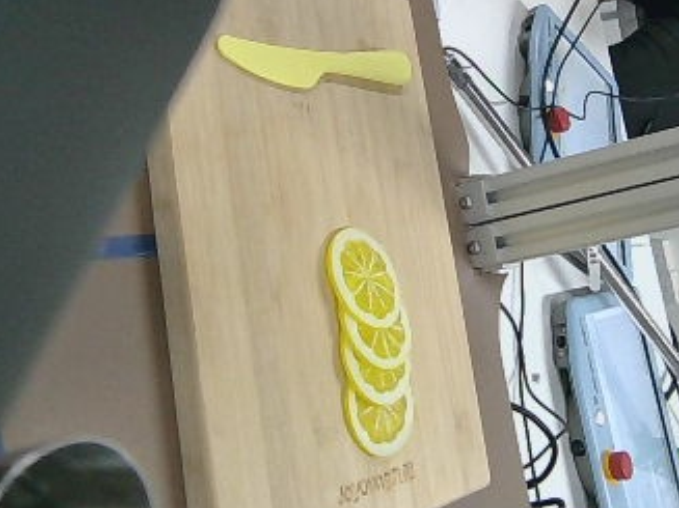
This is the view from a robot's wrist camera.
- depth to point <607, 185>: 608 millimetres
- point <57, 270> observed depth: 74 millimetres
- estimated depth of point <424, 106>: 640 millimetres
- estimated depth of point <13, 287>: 70 millimetres
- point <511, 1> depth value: 1091 millimetres
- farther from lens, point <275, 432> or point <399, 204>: point <399, 204>
